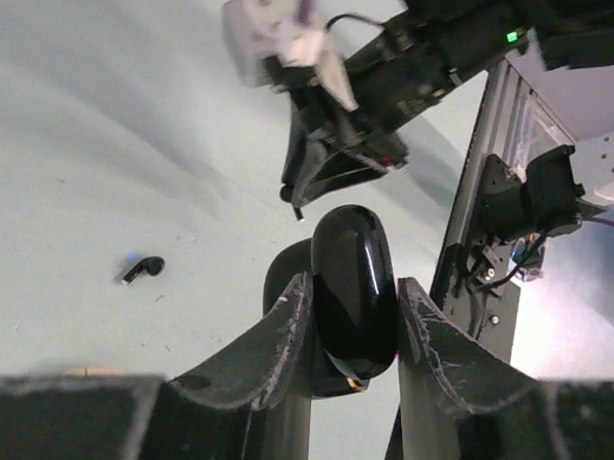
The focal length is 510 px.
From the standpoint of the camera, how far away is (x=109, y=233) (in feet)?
1.28

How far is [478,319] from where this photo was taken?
0.57 m

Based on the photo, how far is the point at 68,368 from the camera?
0.35 metres

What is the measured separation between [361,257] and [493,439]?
96 mm

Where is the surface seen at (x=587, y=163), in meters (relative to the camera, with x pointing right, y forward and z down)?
(0.291, 0.495, -0.069)

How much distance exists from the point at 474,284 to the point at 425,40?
0.36m

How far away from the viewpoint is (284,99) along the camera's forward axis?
0.52m

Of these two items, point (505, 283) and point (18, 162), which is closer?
point (18, 162)

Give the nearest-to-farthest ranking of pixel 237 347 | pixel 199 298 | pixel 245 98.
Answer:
pixel 237 347 → pixel 199 298 → pixel 245 98

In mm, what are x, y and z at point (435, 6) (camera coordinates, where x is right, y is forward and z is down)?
(68, 260, -118)

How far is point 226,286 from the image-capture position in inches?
16.75

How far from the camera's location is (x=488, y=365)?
0.08 m

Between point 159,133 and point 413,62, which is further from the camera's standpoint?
point 159,133

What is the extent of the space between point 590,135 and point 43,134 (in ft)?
2.70

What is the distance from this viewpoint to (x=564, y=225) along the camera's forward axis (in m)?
0.53

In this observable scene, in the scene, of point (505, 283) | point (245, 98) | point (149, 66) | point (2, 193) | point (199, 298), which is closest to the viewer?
point (2, 193)

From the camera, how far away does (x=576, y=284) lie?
712mm

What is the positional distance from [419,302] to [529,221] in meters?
0.52

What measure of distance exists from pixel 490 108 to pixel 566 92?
183mm

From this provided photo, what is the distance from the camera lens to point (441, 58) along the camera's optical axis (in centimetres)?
29.6

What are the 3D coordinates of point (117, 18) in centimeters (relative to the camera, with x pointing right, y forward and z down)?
(-15.8, 44.6, -17.9)

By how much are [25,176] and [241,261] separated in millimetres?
167

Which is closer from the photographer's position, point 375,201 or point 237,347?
point 237,347
